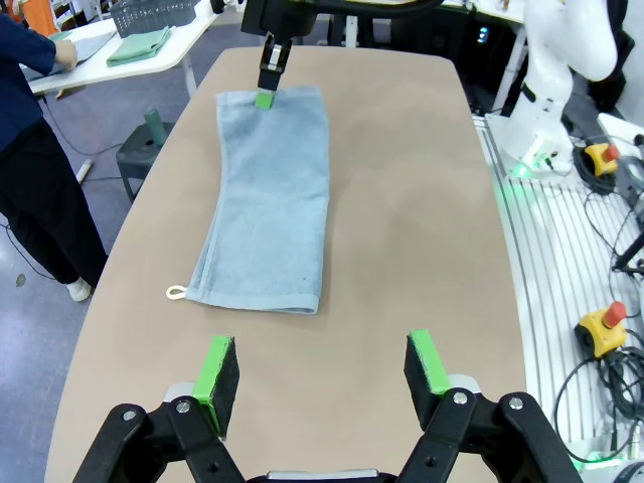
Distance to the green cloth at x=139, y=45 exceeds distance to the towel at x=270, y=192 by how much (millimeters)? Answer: 331 mm.
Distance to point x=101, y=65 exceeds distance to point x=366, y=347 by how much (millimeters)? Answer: 468 mm.
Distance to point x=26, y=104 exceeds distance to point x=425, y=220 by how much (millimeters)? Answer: 130 mm.
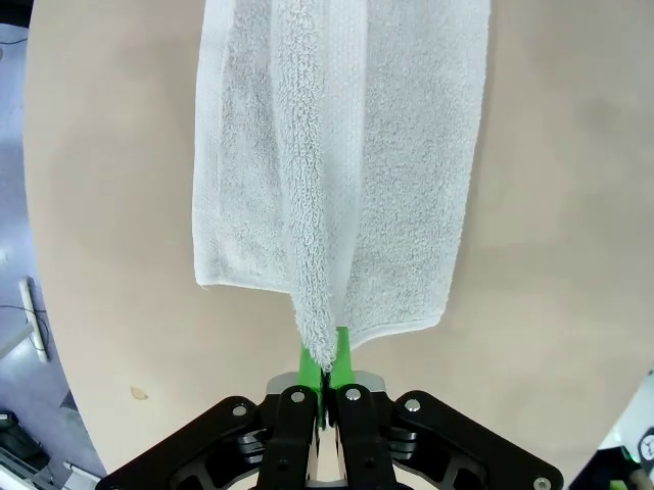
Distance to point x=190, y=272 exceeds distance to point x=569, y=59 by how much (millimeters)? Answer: 77 mm.
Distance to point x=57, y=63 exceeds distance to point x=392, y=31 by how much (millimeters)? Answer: 29 mm.
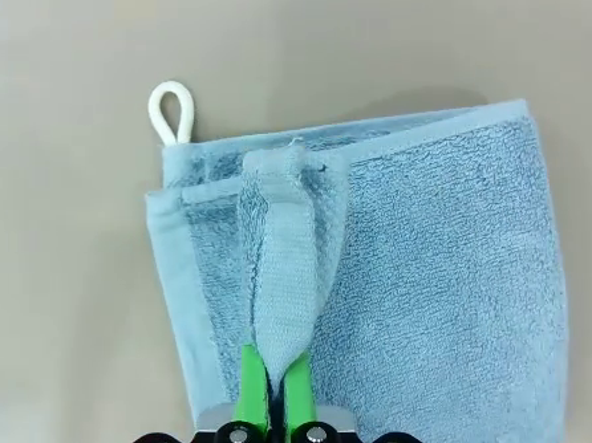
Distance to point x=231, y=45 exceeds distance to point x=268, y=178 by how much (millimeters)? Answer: 65 mm.
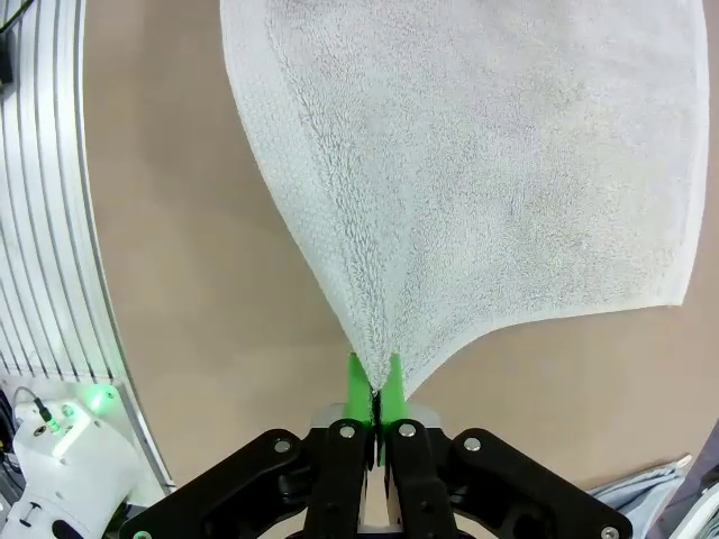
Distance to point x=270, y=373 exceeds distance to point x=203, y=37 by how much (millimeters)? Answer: 78 mm.
